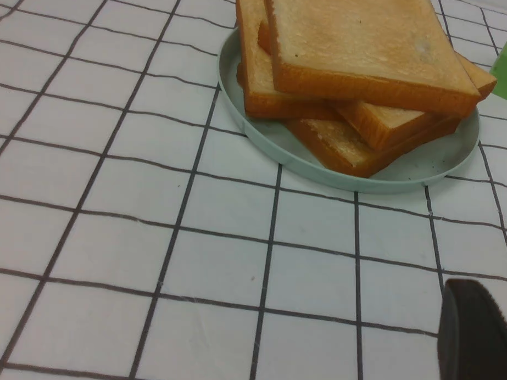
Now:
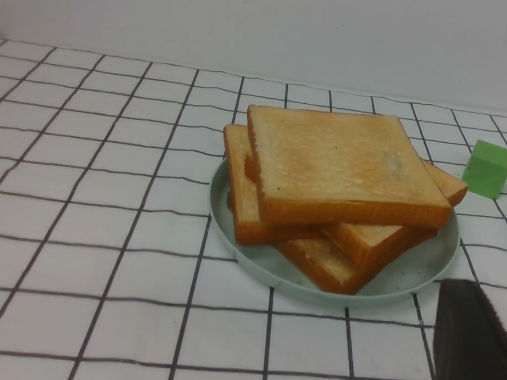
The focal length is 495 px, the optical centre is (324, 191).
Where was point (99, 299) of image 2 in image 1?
[99, 156]
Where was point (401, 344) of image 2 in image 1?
[409, 232]
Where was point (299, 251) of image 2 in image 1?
[311, 130]
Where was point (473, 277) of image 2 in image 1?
[488, 177]
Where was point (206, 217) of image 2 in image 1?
[214, 88]
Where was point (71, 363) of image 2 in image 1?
[69, 213]
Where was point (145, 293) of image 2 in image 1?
[148, 156]
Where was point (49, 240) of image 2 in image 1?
[46, 92]
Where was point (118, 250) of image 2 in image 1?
[120, 110]
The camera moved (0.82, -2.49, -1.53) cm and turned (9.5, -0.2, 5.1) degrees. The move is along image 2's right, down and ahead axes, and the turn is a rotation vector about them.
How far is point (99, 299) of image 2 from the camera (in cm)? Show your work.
Match in image 1: (99, 156)
Lens distortion: small
With the camera's turn undone = (99, 156) rotated by (-9.5, 0.2, -5.1) degrees = (101, 258)
Parallax in y = 258 - 299 = -41 px
Pixels from centre = 258 - 191 = 67 px
Depth = (focal length * move down - pixels from centre * move ahead) / parallax = (495 * (-2.49) - 67 * (-1.53)) / (-41) = (-1232.55 - (-102.51)) / (-41) = -1130.04 / (-41) = 27.6 cm
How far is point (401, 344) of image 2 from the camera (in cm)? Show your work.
Match in image 1: (409, 232)
Lens distortion: small
With the camera's turn undone = (409, 232) rotated by (-9.5, 0.2, -5.1) degrees = (420, 308)
Parallax in y = 308 - 344 = -36 px
Pixels from centre = 308 - 191 = 117 px
Depth = (focal length * move down - pixels from centre * move ahead) / parallax = (495 * (-2.49) - 117 * (-1.53)) / (-36) = (-1232.55 - (-179.01)) / (-36) = -1053.54 / (-36) = 29.3 cm
